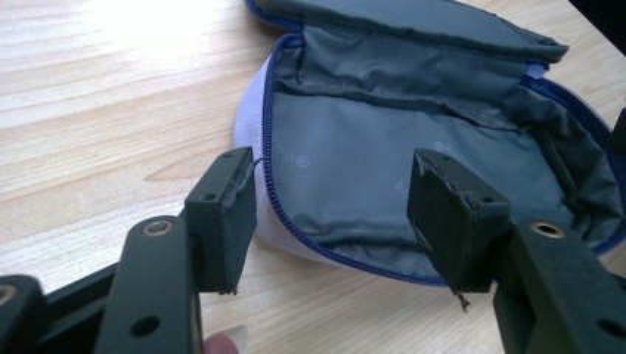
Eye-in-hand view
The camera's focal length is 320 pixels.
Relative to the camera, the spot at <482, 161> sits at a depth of 207 mm.
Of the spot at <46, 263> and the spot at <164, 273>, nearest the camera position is the spot at <164, 273>.
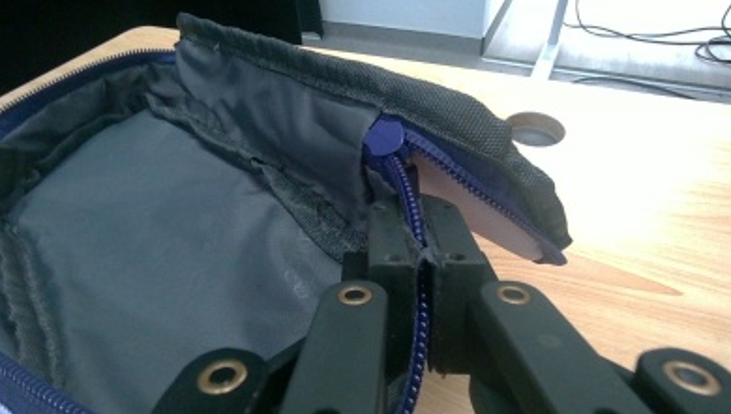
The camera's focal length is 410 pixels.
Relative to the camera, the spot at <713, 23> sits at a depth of 1721 mm.
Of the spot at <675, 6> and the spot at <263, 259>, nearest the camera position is the spot at <263, 259>.
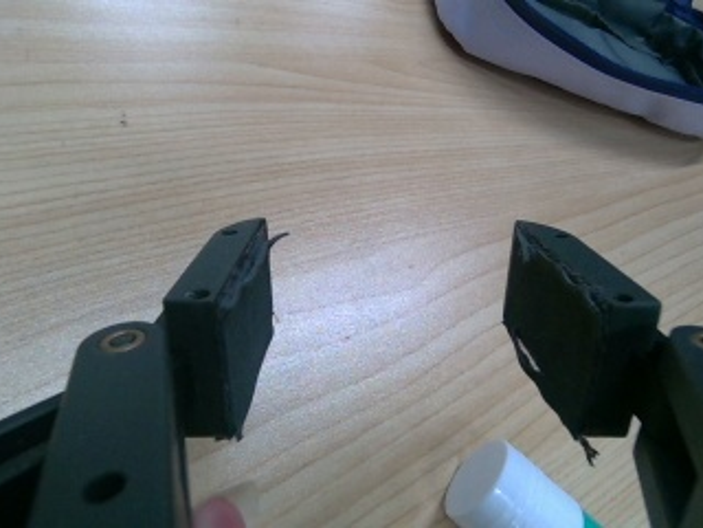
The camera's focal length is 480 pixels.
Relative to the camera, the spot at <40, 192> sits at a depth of 139 mm.
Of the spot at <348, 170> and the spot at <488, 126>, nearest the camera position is the spot at <348, 170>.
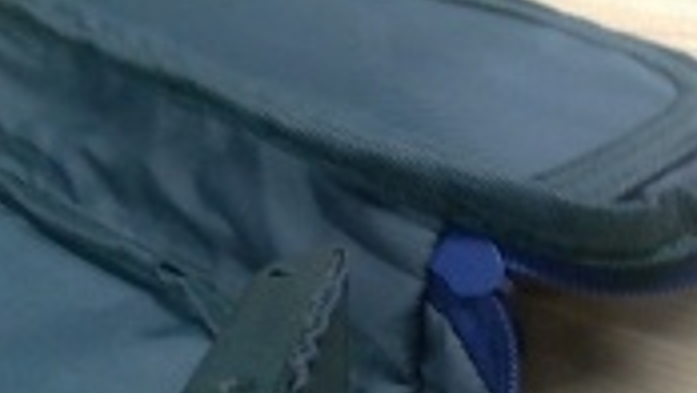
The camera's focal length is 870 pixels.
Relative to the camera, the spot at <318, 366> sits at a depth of 79 mm.
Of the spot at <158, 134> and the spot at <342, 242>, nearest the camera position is the spot at <342, 242>.
